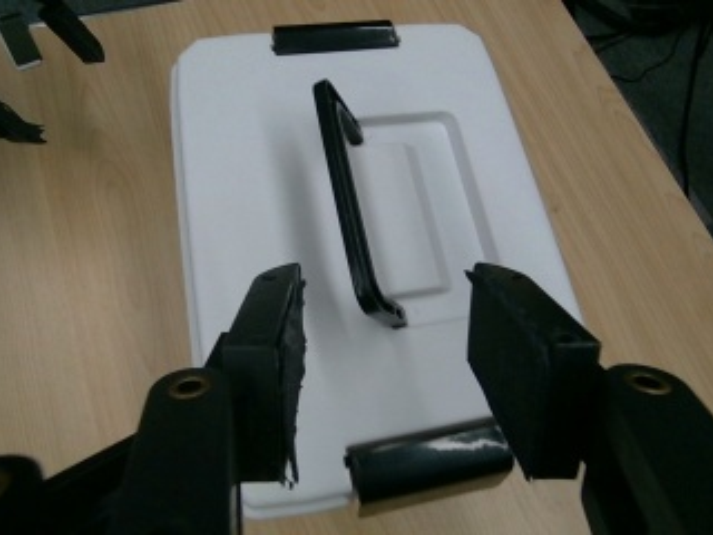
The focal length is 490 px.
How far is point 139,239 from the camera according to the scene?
35.8 cm

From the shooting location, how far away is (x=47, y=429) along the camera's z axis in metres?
0.31

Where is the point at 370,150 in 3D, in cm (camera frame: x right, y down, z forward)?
(0.7, -5.8, 24.2)

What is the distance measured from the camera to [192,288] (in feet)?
0.69

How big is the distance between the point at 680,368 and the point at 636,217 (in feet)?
0.43

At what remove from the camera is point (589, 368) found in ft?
0.23

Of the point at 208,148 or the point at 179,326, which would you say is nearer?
the point at 208,148

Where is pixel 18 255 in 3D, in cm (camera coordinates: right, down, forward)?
(-24.4, -0.9, 34.3)

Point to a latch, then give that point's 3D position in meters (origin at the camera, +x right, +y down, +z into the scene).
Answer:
[426, 458], at (0.028, 0.075, 0.192)

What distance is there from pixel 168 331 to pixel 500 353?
30.0cm

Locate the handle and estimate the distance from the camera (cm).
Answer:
(348, 190), 19.1 cm

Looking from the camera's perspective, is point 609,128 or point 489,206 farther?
point 609,128

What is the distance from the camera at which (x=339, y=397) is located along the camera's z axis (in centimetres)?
19.9

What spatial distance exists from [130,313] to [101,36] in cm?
25.0

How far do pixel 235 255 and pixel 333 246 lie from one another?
44 millimetres

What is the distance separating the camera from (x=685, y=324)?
1.293 ft

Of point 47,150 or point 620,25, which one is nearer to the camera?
point 47,150

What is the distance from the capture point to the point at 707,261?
1.370ft

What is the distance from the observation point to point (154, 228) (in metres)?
0.36
